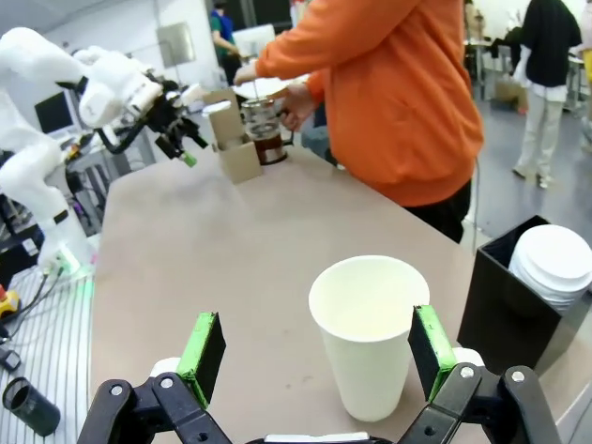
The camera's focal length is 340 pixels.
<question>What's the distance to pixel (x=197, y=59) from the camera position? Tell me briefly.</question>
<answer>I'd say 5.95 meters.</answer>
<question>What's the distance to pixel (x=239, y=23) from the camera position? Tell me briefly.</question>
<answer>I'd say 5.82 meters.</answer>
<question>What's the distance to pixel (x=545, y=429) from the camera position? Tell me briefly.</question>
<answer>I'd say 0.06 meters.</answer>
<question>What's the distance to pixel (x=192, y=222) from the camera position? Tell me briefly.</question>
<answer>I'd say 0.73 meters.</answer>
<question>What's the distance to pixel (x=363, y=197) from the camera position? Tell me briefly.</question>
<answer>I'd say 0.68 meters.</answer>
